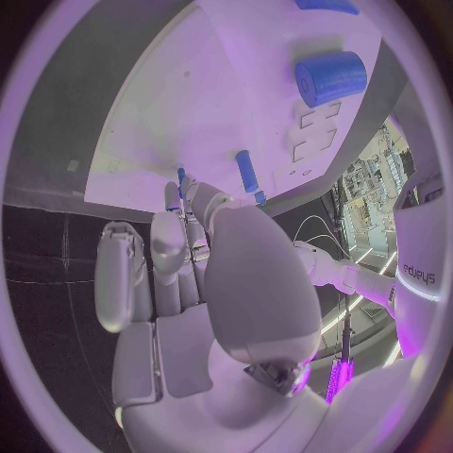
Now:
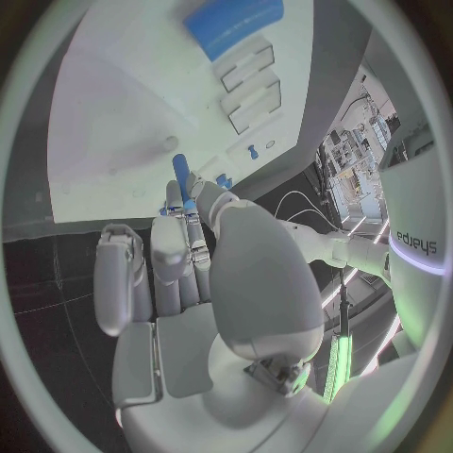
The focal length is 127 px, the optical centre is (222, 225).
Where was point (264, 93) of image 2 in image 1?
[323, 136]
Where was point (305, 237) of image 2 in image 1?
[321, 260]
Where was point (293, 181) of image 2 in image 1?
[311, 205]
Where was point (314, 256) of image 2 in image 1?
[327, 280]
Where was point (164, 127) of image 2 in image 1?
[238, 139]
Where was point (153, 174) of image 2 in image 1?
[207, 177]
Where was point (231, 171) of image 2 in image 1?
[268, 189]
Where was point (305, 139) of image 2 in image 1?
[332, 170]
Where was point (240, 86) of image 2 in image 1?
[310, 126]
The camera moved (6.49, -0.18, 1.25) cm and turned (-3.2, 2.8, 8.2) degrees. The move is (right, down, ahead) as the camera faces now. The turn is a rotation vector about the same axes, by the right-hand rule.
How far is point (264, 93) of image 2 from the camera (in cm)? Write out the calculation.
Same point in image 1: (323, 136)
Lens distortion: too large to triangulate
Depth by eye ≈ 10.7 cm
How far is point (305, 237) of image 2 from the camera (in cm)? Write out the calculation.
Same point in image 1: (321, 260)
Lens distortion: too large to triangulate
Depth by eye ≈ 36.9 cm
